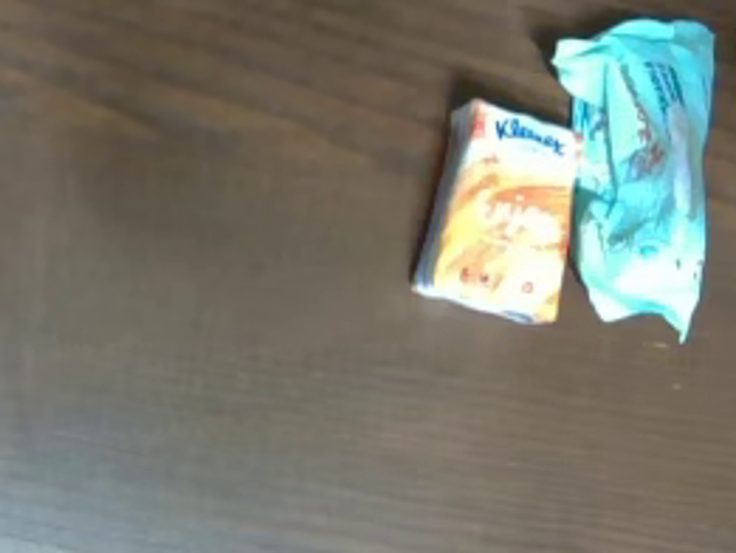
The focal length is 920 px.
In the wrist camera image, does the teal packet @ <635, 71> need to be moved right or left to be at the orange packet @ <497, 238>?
Left
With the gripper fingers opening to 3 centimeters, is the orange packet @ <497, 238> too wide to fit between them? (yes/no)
Yes
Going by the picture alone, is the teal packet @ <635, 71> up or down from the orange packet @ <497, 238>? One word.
Up
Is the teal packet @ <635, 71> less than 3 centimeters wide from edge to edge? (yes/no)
No
